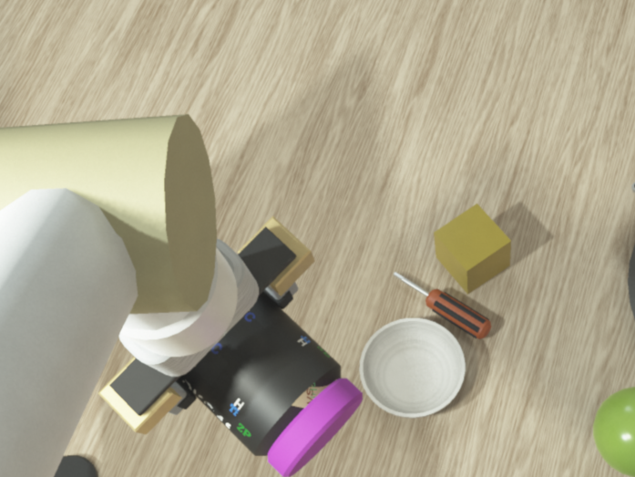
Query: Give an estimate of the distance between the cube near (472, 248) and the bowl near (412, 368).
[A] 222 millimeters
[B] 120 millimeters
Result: B
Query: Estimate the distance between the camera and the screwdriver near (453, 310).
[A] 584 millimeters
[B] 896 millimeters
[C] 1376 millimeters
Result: B
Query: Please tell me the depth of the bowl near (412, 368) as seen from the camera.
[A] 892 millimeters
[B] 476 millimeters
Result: A
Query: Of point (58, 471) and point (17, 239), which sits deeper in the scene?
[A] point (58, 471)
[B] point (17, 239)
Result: A
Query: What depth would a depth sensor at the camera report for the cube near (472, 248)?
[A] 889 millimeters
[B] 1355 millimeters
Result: A
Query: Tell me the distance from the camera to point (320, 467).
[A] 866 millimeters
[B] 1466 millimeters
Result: A
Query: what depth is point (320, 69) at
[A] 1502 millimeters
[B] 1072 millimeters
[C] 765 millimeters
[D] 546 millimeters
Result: B
